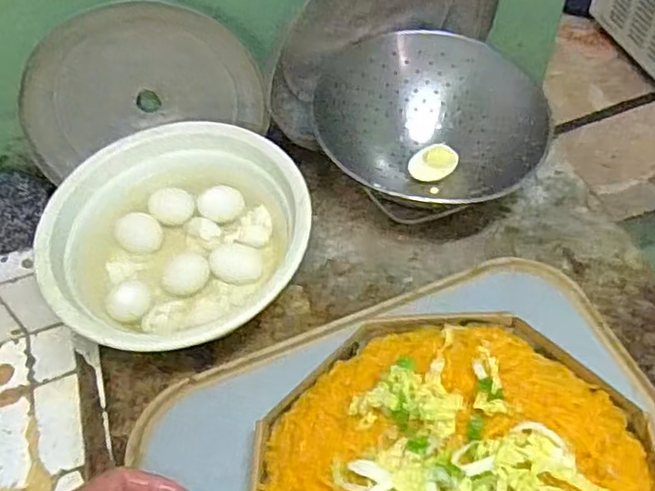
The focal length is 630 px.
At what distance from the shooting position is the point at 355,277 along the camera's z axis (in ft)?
2.129

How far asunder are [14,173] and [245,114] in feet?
0.823

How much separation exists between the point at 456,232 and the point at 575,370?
198 mm

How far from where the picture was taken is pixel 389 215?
0.677m

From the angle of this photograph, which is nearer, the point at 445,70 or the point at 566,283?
the point at 566,283

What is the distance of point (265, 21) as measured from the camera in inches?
25.18

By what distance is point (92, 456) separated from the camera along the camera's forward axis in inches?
22.61

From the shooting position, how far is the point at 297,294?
2.107 feet

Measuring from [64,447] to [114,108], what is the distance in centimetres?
36.3

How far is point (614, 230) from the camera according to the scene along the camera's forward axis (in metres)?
0.656

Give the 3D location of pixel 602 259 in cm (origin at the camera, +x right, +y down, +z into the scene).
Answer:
(27.9, 1.4, 63.9)

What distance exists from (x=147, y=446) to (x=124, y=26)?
0.394m

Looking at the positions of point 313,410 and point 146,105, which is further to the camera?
point 146,105

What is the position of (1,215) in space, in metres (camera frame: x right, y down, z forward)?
(-0.346, -0.032, 0.669)

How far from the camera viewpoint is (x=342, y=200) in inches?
27.52

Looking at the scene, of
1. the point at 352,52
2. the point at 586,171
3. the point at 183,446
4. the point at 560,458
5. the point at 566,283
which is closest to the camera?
the point at 560,458

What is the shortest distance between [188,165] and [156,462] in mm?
301

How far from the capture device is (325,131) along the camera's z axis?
0.677 metres

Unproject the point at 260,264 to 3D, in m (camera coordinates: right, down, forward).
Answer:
(-0.068, 0.019, 0.640)

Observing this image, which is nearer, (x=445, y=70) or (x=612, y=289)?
(x=612, y=289)

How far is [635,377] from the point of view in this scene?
0.555 meters

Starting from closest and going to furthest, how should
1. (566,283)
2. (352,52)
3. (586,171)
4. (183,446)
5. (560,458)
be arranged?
1. (560,458)
2. (183,446)
3. (566,283)
4. (352,52)
5. (586,171)

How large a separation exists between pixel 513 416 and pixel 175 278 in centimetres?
33.4
